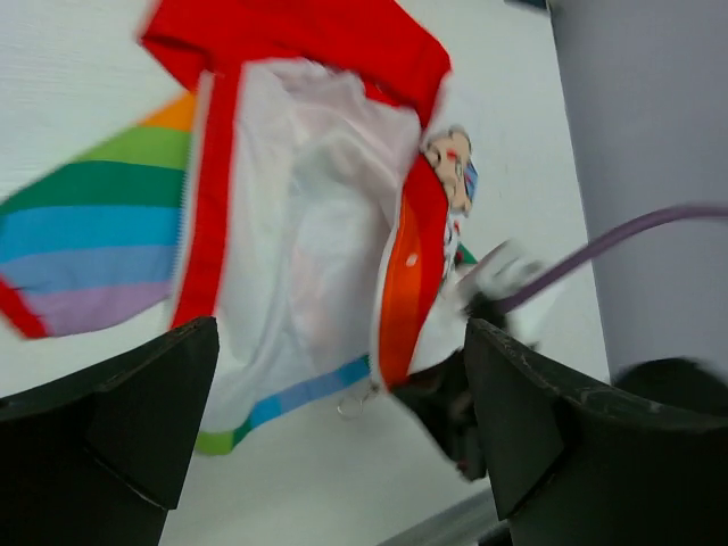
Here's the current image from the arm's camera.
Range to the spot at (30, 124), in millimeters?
roughly 344 mm
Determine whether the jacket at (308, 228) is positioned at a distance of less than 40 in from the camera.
yes
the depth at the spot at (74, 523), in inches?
roughly 3.1 in
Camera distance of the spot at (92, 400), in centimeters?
roughly 8.1 cm
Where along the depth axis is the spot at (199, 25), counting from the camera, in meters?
roughly 0.416 m
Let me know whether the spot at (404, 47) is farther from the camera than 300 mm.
yes
